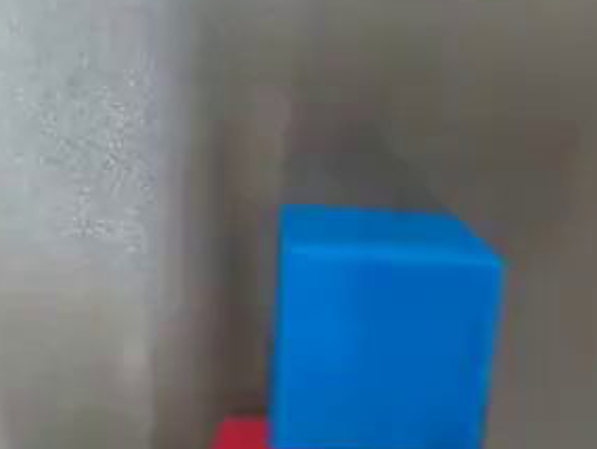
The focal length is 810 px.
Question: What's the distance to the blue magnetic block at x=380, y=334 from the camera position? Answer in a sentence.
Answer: From where the picture was taken, the blue magnetic block at x=380, y=334 is about 12.4 centimeters away.

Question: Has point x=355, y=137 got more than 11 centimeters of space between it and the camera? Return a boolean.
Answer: True

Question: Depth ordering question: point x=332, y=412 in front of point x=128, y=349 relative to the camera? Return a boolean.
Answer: True

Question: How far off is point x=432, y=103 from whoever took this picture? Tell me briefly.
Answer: The range from the camera to point x=432, y=103 is 15.2 centimeters.

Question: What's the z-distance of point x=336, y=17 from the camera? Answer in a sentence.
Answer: Seen from the camera, point x=336, y=17 lies at a depth of 14.9 centimeters.

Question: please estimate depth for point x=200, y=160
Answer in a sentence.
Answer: The distance from the camera to point x=200, y=160 comes out to 15.4 centimeters.

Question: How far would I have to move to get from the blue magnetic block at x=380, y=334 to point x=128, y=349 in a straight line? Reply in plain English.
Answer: Straight-line distance, the blue magnetic block at x=380, y=334 to point x=128, y=349: 5.8 centimeters.

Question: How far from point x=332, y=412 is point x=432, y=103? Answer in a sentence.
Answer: The vector from point x=432, y=103 to point x=332, y=412 has a length of 6.1 centimeters.

